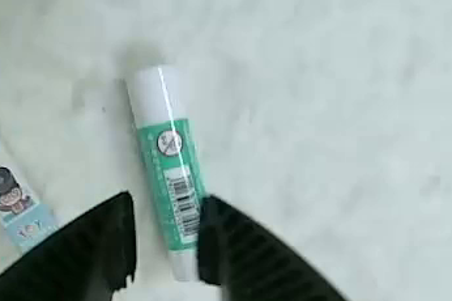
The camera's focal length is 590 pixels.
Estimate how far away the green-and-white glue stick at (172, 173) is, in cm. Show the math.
Physical size ≈ 2.1 cm
Edges: (148, 179), (199, 167)
Size in pixels = √((199 − 148)² + (179 − 167)²) = 52 px
Distance = focal length × physical size / size in pixels = 590 × 2.1 / 52 = 23.8 cm
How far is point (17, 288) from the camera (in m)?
0.107
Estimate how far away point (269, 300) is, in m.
0.102
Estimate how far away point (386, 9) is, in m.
0.246
